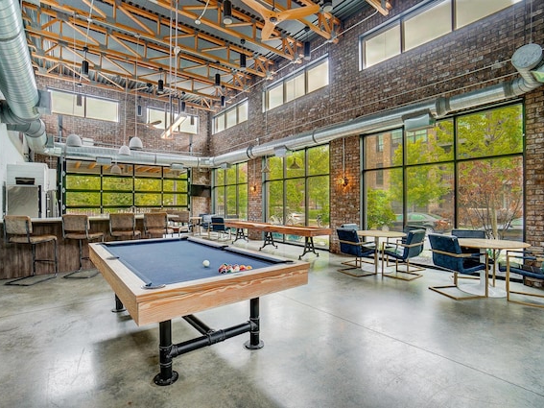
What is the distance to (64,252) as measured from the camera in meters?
5.65

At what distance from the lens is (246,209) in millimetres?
11700

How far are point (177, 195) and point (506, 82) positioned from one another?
1188cm

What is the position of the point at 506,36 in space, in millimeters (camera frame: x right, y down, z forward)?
(4023, -2893, 5117)

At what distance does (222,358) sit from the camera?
2.56 meters

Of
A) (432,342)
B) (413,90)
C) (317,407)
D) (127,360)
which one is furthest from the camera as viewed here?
(413,90)

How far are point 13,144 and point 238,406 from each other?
25.7 feet

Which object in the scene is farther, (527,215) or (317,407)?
(527,215)

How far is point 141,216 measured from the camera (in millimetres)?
6485

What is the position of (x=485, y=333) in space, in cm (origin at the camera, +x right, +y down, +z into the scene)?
(226, 137, 313)

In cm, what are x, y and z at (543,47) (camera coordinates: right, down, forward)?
(431, -249, 475)

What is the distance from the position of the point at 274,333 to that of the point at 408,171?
5237mm

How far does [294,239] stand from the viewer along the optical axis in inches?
388

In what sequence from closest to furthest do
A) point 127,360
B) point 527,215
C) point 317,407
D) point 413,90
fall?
point 317,407
point 127,360
point 527,215
point 413,90

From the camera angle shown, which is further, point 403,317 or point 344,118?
point 344,118

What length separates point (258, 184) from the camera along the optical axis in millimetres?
10763

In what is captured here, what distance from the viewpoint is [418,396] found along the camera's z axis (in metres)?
2.10

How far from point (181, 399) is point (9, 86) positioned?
4.59m

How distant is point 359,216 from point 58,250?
671 centimetres

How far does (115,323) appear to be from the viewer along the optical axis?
323 centimetres

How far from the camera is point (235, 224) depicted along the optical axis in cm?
918

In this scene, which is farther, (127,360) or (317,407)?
(127,360)

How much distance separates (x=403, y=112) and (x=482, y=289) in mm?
3447
